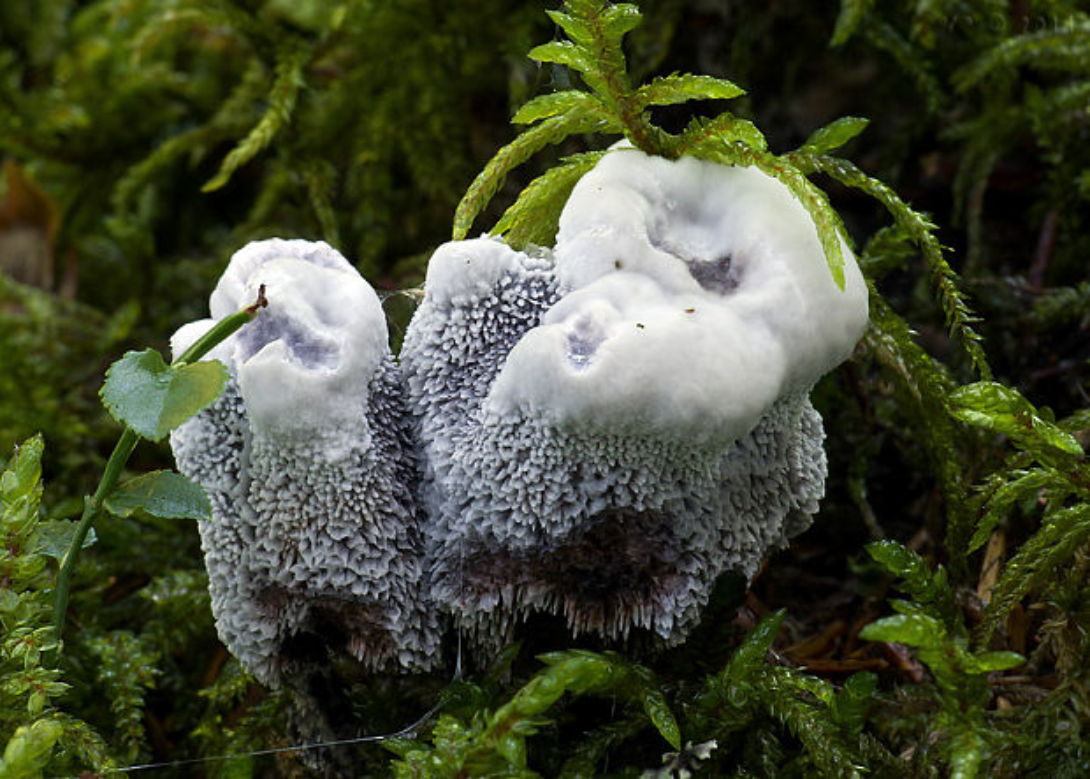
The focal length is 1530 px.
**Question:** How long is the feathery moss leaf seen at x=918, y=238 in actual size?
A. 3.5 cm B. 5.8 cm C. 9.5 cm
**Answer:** A

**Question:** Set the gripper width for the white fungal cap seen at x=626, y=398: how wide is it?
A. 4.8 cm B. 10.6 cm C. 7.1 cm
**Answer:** A

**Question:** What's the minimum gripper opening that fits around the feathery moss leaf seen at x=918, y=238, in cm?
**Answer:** 0.3 cm

